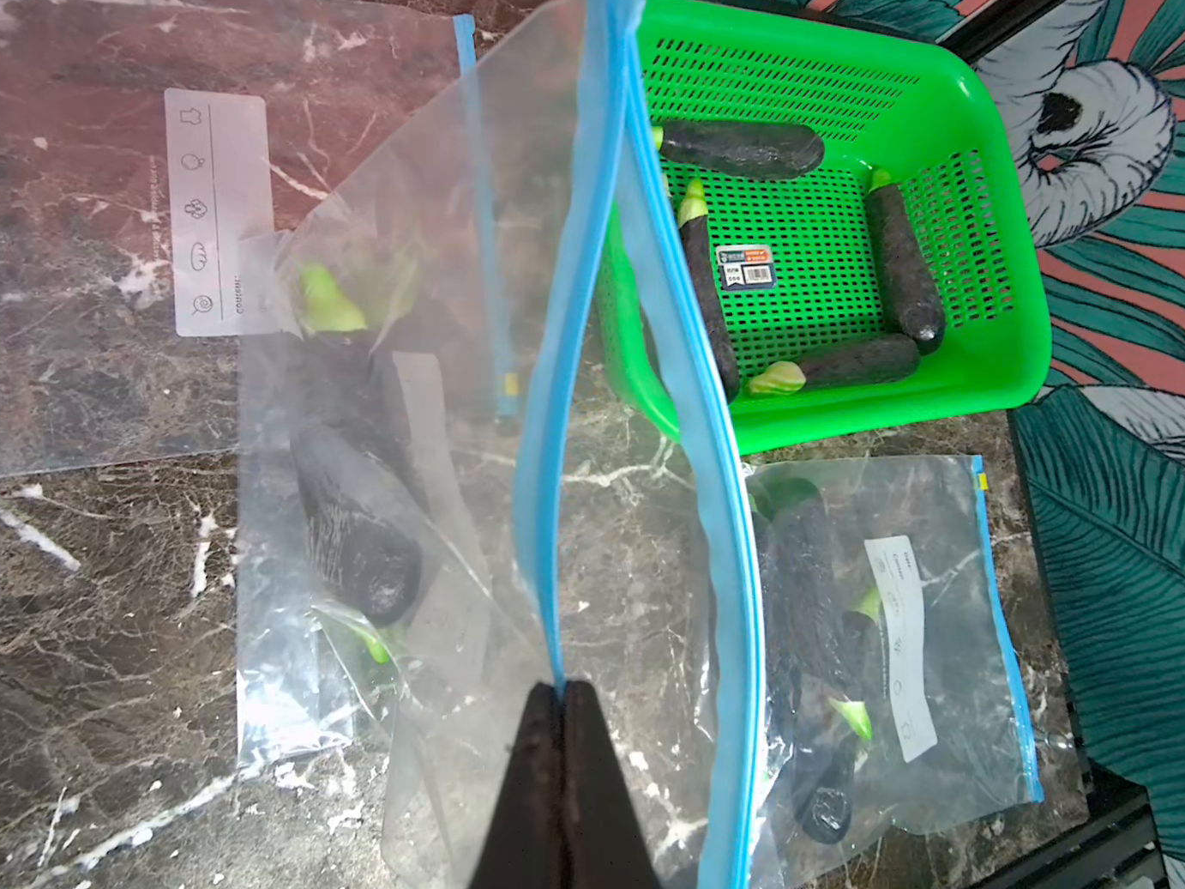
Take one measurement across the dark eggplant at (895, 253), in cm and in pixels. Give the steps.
Physical size ~ 15.2 cm
Endpoints: (874, 188), (929, 353)
Size in the image = sqrt((929 - 874)**2 + (353 - 188)**2) = 174 px
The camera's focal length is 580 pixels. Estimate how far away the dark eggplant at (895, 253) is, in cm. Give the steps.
Distance from the camera = focal length * physical size / size in the image = 580 * 15.2 / 174 = 50.7 cm
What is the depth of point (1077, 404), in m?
0.586
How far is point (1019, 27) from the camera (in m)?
0.623
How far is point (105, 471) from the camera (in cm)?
29.9
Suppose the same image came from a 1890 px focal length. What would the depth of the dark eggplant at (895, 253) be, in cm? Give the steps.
Distance from the camera = focal length * physical size / size in the image = 1890 * 15.2 / 174 = 165.1 cm
